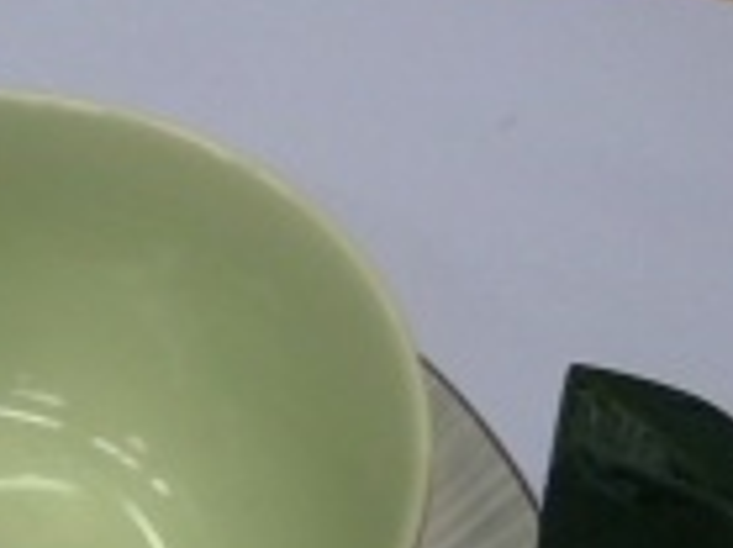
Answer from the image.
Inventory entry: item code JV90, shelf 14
Distance of pixel x=640, y=202 from the lens in cm? Number only.

31.5

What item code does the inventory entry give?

JV90

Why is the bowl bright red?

It isn't red; it's pale green.

What's the range from the camera to the pale green bowl at x=55, y=292 in cm? Number only.

19.0

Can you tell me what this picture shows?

A pale green bowl sits over a grey, streaked, plate-like item on a pale lavender-grey surface, with a dark greenish-black object at the lower right.

Does pixel x=682, y=350 appear closer to the camera than pixel x=34, y=545 in this picture?

no

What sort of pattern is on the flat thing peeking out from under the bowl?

It has light and dark grey streaks and a thin dark edge.

Kindly provide the distance between the pale green bowl at x=55, y=292 and pixel x=139, y=223. Give it in cm. Number only.

2.0

